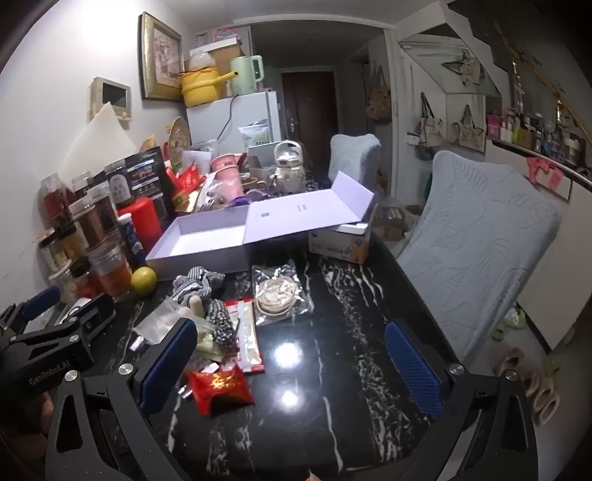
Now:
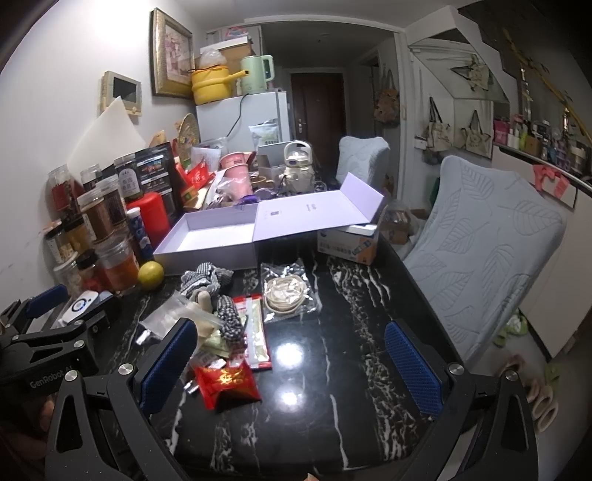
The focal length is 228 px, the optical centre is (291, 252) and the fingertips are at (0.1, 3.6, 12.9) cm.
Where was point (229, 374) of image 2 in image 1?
[221, 378]
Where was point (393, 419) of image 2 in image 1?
[388, 420]
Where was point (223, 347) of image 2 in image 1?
[216, 351]
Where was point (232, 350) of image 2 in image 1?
[224, 354]
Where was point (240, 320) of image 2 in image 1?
[232, 324]
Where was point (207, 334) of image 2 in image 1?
[198, 339]
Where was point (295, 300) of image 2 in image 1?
[286, 302]
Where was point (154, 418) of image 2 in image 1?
[154, 419]
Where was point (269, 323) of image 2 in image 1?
[261, 326]
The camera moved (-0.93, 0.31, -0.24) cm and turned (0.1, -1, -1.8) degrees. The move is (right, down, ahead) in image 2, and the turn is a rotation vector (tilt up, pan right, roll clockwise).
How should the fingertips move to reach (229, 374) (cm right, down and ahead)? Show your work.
Same point in image 1: (221, 378)
Lens distortion: too large to triangulate
Depth by eye ≈ 22.3 cm
Right of the camera ≈ -7.0 cm
Down from the camera ≈ 13.8 cm
From the fingertips = (right, down, depth) − fingertips = (-7.0, 13.8, 22.3) − (0.1, 3.6, 12.9) = (-7.1, 10.2, 9.4) cm
Between the fingers? no
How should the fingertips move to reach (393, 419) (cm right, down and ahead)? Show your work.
Same point in image 1: (388, 420)
Lens distortion: too large to triangulate
Depth by eye ≈ 18.3 cm
Right of the camera ≈ 11.3 cm
Down from the camera ≈ 18.5 cm
From the fingertips = (right, down, depth) − fingertips = (11.3, 18.5, 18.3) − (0.1, 3.6, 12.9) = (11.2, 14.9, 5.4) cm
Between the fingers? no
